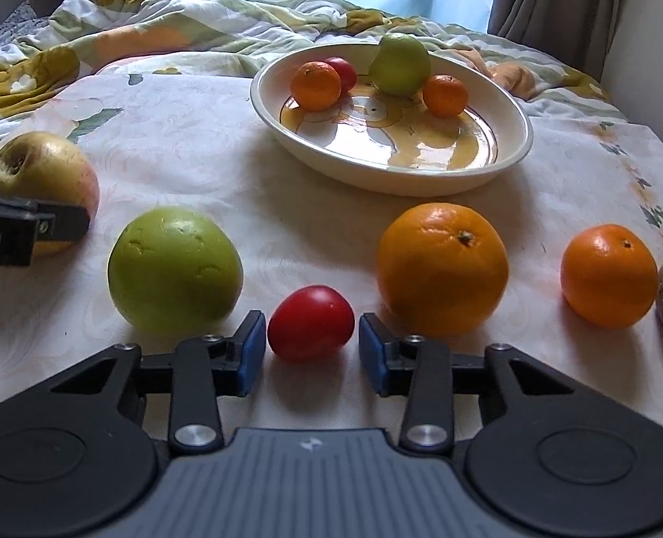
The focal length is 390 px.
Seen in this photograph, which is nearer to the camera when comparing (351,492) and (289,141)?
(351,492)

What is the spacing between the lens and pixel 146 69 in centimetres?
61.7

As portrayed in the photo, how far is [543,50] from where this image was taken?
1.084 m

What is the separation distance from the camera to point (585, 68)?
1039 mm

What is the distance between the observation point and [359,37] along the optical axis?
899mm

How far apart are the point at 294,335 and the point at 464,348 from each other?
8.0 centimetres

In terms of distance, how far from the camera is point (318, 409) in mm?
145

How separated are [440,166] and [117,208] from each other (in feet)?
0.653

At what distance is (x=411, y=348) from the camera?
0.103 meters

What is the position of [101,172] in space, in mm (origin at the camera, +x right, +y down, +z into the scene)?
(-152, -61, 222)

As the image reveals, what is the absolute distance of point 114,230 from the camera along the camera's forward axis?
0.193 metres

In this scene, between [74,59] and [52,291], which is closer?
[52,291]

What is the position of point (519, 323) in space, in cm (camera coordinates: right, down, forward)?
(9.0, 2.8, 17.4)

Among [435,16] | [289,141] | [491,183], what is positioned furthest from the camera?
[435,16]

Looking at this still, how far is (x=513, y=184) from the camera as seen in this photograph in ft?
0.789

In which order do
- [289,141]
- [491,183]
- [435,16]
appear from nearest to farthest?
[289,141] → [491,183] → [435,16]

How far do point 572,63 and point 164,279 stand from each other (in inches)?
59.67

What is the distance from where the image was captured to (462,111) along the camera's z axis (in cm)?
28.3

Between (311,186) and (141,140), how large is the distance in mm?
133

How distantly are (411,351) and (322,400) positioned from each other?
58mm

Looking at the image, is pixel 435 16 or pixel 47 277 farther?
pixel 435 16

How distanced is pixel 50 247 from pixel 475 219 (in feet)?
0.674

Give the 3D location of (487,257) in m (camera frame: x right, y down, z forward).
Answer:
(0.060, -0.004, 0.143)
